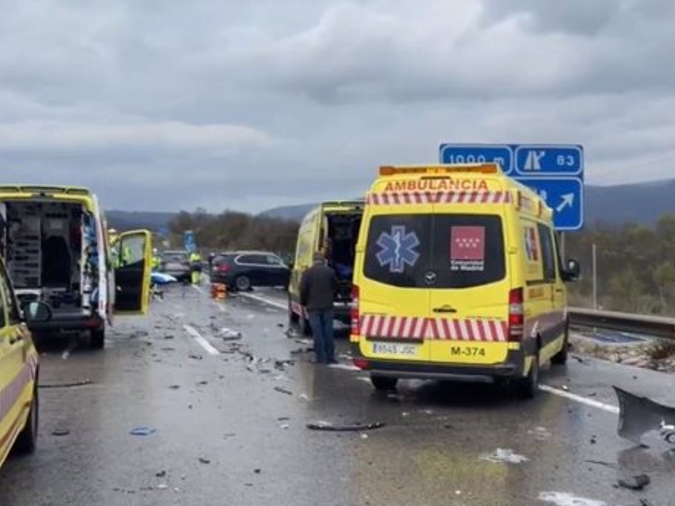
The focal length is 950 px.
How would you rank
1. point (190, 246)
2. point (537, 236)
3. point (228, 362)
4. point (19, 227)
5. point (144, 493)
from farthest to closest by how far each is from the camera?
1. point (190, 246)
2. point (19, 227)
3. point (228, 362)
4. point (537, 236)
5. point (144, 493)

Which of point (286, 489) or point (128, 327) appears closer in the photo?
point (286, 489)

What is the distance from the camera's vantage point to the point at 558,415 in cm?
958

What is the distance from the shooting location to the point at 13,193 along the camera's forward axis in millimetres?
15606

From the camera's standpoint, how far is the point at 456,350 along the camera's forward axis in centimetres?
1003

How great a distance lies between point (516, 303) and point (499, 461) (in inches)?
104

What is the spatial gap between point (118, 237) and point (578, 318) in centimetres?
880

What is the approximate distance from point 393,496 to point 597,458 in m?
2.06

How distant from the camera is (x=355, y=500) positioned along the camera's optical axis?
6382 millimetres

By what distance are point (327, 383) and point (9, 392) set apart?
20.2ft

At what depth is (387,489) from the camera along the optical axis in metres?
6.68

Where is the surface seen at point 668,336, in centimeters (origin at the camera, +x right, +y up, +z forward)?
(464, -117, 1331)

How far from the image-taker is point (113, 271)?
17.0 metres

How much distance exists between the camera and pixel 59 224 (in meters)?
17.3

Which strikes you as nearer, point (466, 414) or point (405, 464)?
point (405, 464)

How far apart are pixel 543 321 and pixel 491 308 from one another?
166 centimetres

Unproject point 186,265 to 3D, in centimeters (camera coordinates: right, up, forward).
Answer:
(-731, -60, 4600)

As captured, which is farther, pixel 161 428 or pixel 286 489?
pixel 161 428

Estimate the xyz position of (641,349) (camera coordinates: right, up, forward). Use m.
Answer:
(5.26, -1.66, 16.38)

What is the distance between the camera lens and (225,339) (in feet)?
59.9

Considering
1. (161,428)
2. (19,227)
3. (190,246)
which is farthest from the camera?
(190,246)

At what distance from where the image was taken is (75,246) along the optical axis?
17401 mm

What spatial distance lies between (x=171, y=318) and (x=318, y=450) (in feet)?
54.4
